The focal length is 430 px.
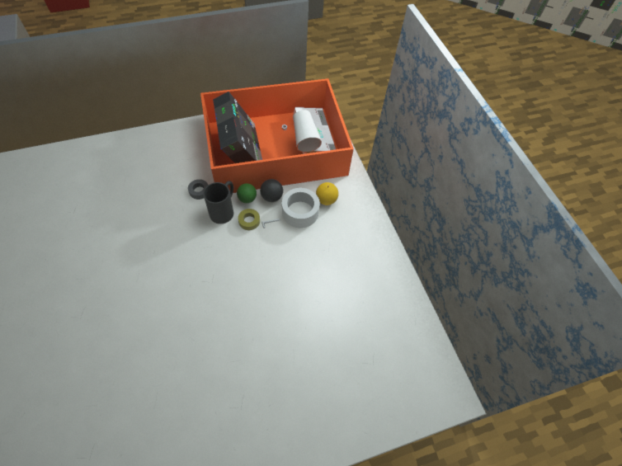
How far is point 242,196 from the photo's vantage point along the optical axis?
1.203 metres

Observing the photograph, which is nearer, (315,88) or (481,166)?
(481,166)

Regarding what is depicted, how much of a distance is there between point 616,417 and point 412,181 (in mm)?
1326

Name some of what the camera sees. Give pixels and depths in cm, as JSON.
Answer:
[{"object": "mug", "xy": [223, 208], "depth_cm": 114.5}, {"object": "ball", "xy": [271, 190], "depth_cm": 119.8}]

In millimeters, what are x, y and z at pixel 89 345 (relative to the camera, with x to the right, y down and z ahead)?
(-525, 268, 1013)

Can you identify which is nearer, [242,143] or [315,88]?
[242,143]

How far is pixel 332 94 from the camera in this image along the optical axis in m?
1.324

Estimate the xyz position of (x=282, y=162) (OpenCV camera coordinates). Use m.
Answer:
(-0.079, -0.196, 1.195)

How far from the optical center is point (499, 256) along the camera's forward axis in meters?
1.193

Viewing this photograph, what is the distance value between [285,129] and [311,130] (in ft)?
0.643

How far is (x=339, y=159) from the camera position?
123.8 cm

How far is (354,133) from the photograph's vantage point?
2.533 m

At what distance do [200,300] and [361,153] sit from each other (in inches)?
63.37

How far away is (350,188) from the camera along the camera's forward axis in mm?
1290

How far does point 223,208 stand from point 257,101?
1.381 feet

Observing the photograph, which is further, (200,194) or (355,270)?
(200,194)

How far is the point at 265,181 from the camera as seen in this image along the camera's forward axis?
48.11 inches

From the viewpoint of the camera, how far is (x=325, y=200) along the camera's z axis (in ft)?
3.982
